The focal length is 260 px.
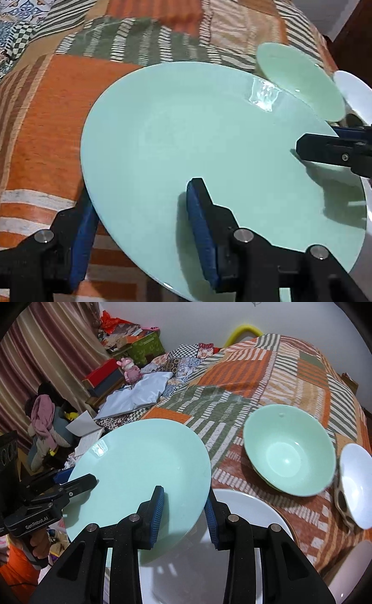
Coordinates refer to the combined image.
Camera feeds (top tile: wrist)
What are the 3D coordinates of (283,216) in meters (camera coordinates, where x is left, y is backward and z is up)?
(-0.059, -0.144, -0.039)

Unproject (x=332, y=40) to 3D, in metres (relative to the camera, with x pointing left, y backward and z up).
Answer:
(-1.507, -2.113, 1.022)

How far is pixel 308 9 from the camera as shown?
1.831m

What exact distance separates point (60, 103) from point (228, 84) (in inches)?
6.43

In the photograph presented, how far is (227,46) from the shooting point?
0.417m

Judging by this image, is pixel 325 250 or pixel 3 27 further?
pixel 3 27

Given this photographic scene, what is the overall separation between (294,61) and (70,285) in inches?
15.19

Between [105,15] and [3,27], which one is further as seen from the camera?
[3,27]

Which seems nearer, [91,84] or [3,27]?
[91,84]

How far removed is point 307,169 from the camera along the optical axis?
0.170 metres

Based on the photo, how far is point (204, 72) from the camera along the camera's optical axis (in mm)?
177

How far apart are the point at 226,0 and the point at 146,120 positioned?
0.474 metres

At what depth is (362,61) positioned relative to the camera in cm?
180.4

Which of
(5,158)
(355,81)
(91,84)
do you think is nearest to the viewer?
(5,158)

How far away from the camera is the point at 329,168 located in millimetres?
172

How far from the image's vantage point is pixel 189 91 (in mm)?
165

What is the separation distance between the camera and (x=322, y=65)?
0.545 meters

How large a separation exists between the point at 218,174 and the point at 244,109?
0.189 ft

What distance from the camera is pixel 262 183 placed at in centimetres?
15.3

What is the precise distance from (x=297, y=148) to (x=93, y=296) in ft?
0.572

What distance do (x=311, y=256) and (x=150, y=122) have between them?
0.350ft

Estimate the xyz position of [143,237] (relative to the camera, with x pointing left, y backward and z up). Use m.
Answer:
(0.017, -0.105, -0.037)

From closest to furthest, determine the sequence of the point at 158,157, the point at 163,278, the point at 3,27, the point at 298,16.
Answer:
1. the point at 163,278
2. the point at 158,157
3. the point at 3,27
4. the point at 298,16
